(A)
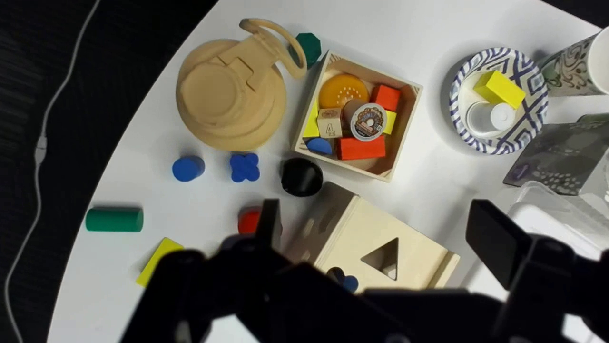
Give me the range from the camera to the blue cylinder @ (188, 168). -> Around 41.6 centimetres.
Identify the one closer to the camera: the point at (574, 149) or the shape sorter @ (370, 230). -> The shape sorter @ (370, 230) is closer to the camera.
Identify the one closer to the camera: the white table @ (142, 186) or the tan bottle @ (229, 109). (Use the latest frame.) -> That's the tan bottle.
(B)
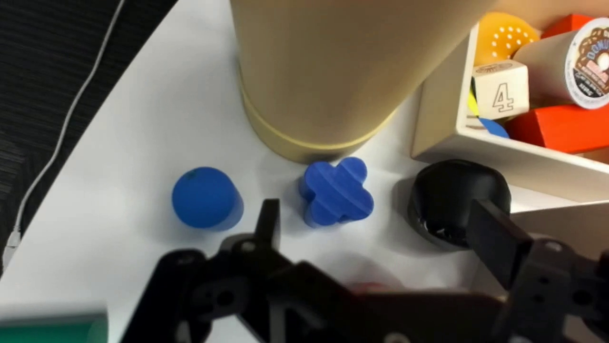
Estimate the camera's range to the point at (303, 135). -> I'd say 17.8 centimetres.
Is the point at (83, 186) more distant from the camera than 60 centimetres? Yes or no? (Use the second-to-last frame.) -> Yes
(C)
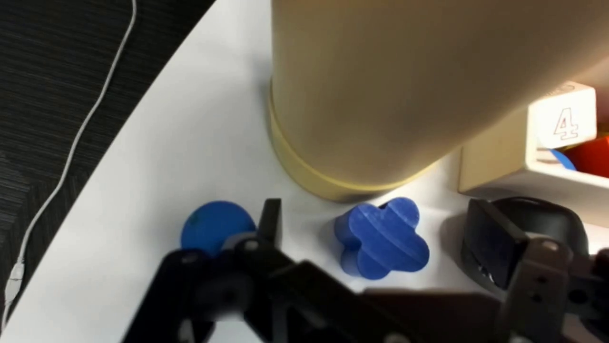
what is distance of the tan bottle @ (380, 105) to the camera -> Somewhere near 8.8 centimetres.
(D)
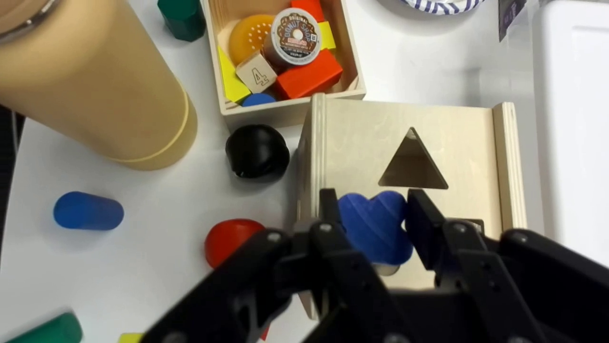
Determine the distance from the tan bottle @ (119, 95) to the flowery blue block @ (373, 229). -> About 16.4 centimetres.
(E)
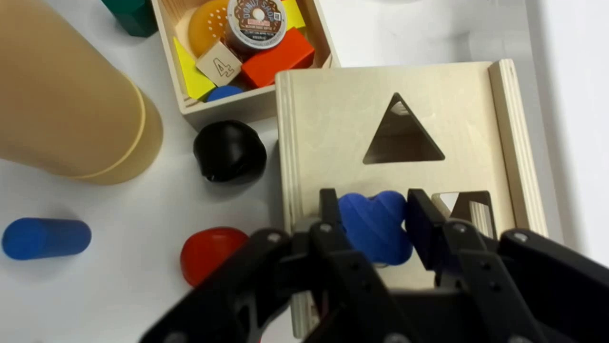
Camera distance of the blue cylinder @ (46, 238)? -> It's about 24.8 centimetres away.
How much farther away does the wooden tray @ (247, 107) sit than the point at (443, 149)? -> That's about 10.1 centimetres.
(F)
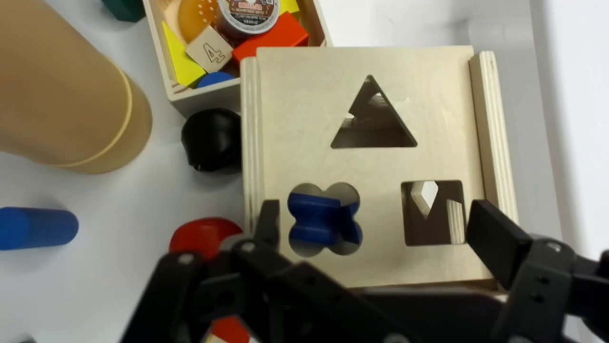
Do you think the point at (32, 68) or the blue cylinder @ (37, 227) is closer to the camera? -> The point at (32, 68) is the nearer one.
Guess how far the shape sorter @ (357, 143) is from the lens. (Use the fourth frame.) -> Approximately 23.1 centimetres.
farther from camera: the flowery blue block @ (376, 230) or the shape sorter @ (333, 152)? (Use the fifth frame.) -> The shape sorter is more distant.
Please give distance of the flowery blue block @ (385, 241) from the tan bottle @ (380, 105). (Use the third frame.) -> Approximately 9.5 centimetres.
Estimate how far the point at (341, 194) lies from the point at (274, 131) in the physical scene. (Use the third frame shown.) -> Somewhere around 4.7 centimetres.
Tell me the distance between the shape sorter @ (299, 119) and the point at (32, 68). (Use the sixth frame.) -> Around 13.2 centimetres.
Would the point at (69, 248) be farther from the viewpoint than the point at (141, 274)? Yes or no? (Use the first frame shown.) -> Yes
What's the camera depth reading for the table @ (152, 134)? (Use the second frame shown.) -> Roughly 23.0 centimetres from the viewpoint.
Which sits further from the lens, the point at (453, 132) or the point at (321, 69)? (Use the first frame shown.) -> It would be the point at (453, 132).
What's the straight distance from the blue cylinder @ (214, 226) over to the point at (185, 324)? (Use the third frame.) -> Somewhere around 5.4 centimetres.
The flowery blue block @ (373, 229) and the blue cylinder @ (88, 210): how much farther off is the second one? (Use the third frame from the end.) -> Depth difference is 10.7 centimetres.
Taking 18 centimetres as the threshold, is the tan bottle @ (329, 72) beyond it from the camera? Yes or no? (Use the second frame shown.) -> No
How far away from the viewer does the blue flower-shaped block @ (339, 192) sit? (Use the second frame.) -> 19.5 centimetres or so.
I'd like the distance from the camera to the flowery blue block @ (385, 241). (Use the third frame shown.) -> It's 16.7 centimetres away.
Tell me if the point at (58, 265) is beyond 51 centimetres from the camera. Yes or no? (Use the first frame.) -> Yes
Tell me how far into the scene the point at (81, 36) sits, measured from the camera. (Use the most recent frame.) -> Estimated at 22.0 centimetres.
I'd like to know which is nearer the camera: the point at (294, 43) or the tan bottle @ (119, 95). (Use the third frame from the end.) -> The tan bottle @ (119, 95) is in front.
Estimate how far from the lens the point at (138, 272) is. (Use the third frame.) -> Looks like 19.1 centimetres.
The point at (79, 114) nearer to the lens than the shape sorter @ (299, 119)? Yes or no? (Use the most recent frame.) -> No
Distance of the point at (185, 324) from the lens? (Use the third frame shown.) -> About 8.3 centimetres.
